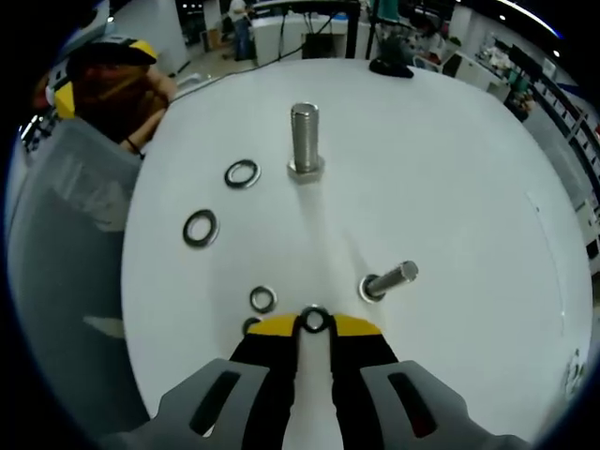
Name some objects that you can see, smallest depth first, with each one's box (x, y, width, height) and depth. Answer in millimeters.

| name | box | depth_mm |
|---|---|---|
| silver metal bolt | [358, 261, 60, 42] | 114 |
| silver metal bolt | [288, 103, 36, 81] | 159 |

